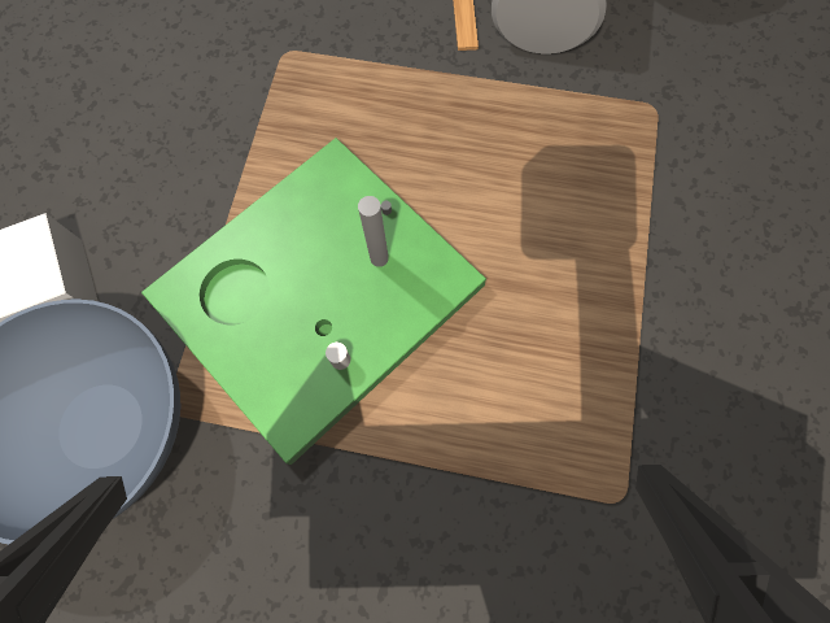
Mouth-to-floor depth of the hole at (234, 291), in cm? ~0.9 centimeters
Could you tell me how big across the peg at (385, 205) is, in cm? ~0.6 centimeters
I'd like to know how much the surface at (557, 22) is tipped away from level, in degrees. ~90 deg
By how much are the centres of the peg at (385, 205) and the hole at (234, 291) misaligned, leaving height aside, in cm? ~10.5 centimeters
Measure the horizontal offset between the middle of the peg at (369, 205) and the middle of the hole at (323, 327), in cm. ~5.4 centimeters
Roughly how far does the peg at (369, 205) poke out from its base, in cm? ~6.6 centimeters
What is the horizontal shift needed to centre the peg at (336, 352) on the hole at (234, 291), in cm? ~7.8 centimeters
